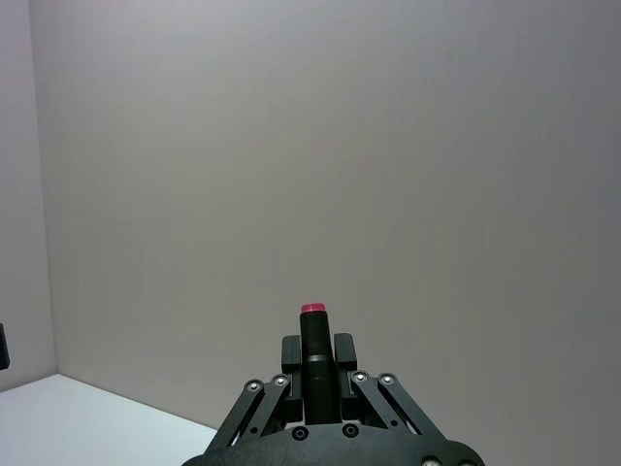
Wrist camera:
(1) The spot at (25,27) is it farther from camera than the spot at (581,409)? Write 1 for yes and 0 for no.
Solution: 1
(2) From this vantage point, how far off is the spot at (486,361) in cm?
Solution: Approximately 34.9 centimetres
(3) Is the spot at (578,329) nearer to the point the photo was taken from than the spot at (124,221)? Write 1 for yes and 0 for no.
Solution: 1
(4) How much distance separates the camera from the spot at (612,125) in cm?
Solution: Approximately 28.9 centimetres
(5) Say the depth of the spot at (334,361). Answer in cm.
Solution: Approximately 15.0 centimetres
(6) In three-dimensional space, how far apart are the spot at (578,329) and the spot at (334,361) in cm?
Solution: Approximately 26.5 centimetres
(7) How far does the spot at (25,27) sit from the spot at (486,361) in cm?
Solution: Approximately 89.4 centimetres
